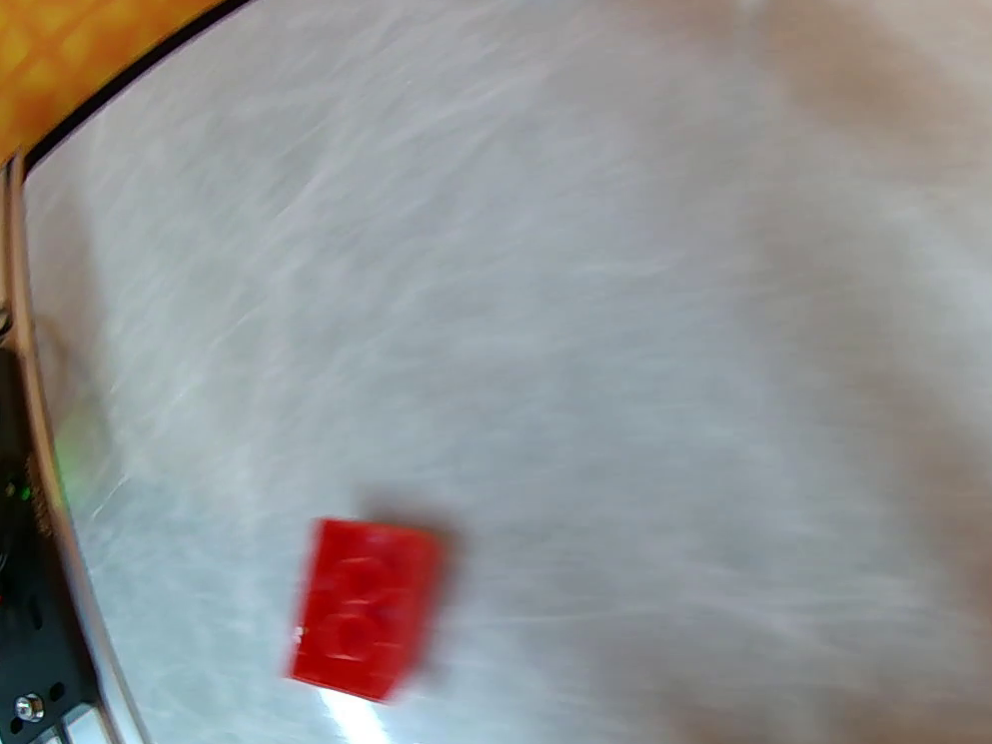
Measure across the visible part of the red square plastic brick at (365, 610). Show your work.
True size ≈ 4.8 cm
Endpoints: (349, 693), (382, 526)
Size in the image = √((382 − 349)² + (693 − 526)²) = 170 px
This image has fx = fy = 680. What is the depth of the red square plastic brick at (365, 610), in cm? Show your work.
Depth = focal length × true size / size in the image = 680 × 4.8 / 170 = 19.2 cm
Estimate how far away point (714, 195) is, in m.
0.226
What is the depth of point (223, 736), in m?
0.201
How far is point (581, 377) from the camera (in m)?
0.214
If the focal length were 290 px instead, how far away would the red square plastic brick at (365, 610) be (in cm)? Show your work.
Depth = focal length × true size / size in the image = 290 × 4.8 / 170 = 8.2 cm
